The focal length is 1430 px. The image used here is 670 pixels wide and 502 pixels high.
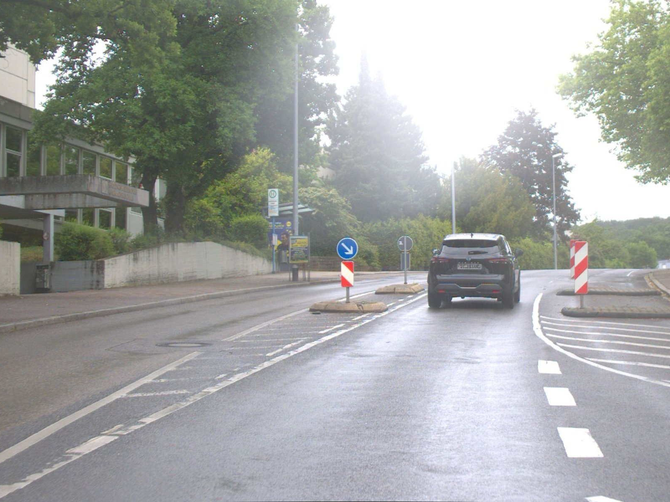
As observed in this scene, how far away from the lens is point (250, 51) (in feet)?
162

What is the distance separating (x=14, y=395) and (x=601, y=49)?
4878 cm

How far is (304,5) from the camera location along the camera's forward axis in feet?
142

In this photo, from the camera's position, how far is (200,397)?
13697 millimetres

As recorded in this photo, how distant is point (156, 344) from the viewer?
64.9 ft

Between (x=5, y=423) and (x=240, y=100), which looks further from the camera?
(x=240, y=100)

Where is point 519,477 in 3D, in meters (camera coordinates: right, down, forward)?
(1.19, 1.46, 9.30)

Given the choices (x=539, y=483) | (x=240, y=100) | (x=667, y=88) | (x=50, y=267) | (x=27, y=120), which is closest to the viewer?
(x=539, y=483)

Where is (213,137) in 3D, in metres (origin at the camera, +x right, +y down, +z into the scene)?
(-3.82, -3.56, 45.21)

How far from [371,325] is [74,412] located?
1301cm

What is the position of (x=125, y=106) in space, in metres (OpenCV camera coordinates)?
(-6.36, -4.36, 43.64)

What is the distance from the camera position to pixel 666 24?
56.4 meters

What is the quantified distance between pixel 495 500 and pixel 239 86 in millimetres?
36134

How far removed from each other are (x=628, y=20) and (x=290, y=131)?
1554 cm

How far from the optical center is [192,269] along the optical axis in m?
46.3

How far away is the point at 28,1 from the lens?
1189 inches

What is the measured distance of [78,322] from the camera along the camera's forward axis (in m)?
24.1

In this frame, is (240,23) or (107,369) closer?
(107,369)

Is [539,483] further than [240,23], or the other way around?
[240,23]

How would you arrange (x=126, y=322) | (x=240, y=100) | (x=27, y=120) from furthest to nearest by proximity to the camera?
1. (x=27, y=120)
2. (x=240, y=100)
3. (x=126, y=322)

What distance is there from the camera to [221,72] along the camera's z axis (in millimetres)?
43577

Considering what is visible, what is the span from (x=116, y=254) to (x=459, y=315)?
1490 cm

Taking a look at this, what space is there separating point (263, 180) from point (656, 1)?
59.2 feet
